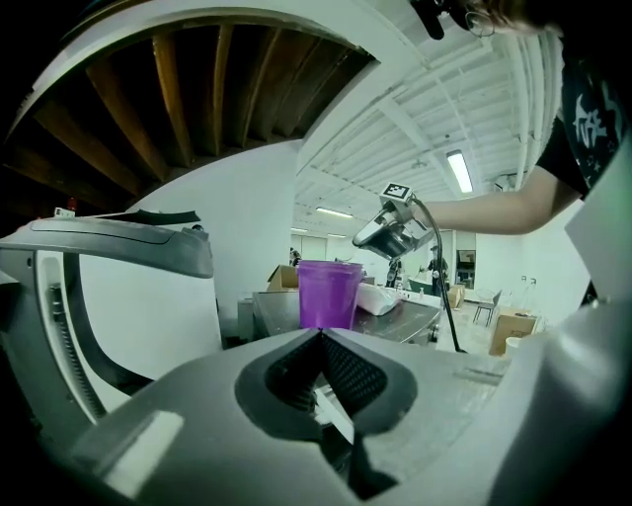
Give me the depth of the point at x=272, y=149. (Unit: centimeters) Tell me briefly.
From where the picture was taken, the point at x=272, y=149 is about 147.3 cm away.
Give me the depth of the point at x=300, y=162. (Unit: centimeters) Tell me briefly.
The point at x=300, y=162 is at a depth of 192.9 cm.
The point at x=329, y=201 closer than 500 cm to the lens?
Yep
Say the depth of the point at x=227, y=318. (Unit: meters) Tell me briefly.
The point at x=227, y=318 appears at a camera distance of 1.368 m.
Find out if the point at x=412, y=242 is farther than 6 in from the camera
Yep
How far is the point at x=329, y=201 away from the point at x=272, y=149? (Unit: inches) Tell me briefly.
The point at x=272, y=149 lies at a distance from the point at x=329, y=201 of about 96.9 in.
